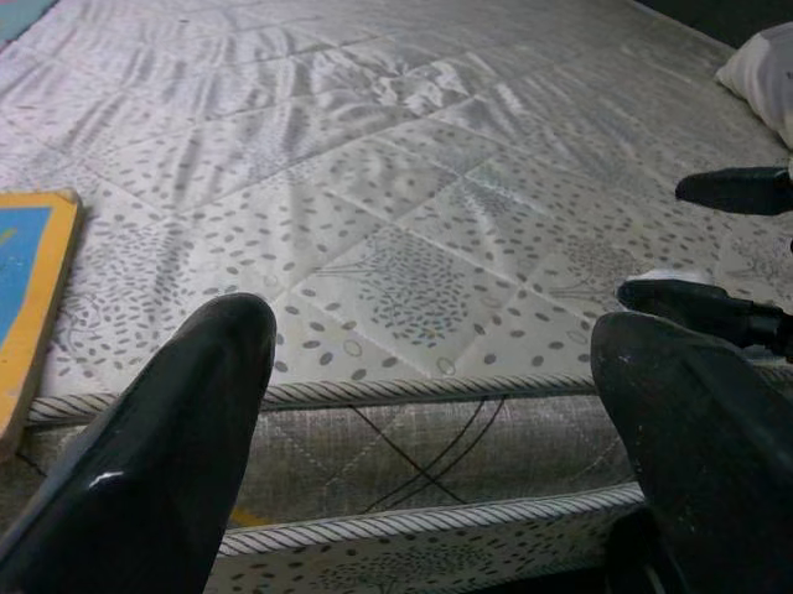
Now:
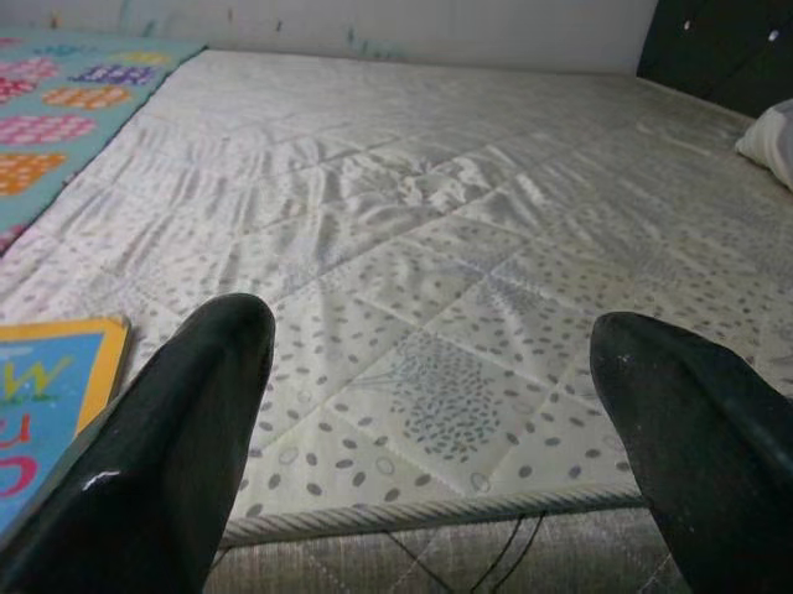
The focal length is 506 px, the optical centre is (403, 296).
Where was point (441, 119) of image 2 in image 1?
[420, 22]
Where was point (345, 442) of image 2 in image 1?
[312, 324]
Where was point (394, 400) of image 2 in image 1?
[363, 288]
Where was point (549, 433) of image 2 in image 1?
[515, 326]
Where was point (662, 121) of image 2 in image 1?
[646, 45]
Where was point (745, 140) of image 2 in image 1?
[726, 69]
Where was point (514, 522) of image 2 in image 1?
[477, 403]
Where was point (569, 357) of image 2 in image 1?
[538, 258]
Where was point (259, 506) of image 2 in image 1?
hidden
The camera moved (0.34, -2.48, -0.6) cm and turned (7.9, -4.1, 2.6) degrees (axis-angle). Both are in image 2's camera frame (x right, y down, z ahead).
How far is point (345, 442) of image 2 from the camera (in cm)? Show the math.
Same point in image 1: (312, 324)
Lens distortion: small
With the camera's turn undone = (312, 324) rotated by (-7.9, 4.1, -2.6) degrees = (351, 398)
Shift in y = 398 - 442 = -44 px
Pixels from centre = 398 - 296 = 102 px
Depth = (focal length * move down - pixels from centre * move ahead) / shift = (506 * (-2.48) - 102 * (-0.6)) / (-44) = (-1254.88 - (-61.2)) / (-44) = -1193.68 / (-44) = 27.1 cm
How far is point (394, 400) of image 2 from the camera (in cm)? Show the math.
Same point in image 1: (363, 288)
Lens distortion: small
With the camera's turn undone = (363, 288) rotated by (-7.9, 4.1, -2.6) degrees = (400, 359)
Shift in y = 359 - 400 = -41 px
Pixels from centre = 359 - 296 = 63 px
Depth = (focal length * move down - pixels from centre * move ahead) / shift = (506 * (-2.48) - 63 * (-0.6)) / (-41) = (-1254.88 - (-37.8)) / (-41) = -1217.08 / (-41) = 29.7 cm
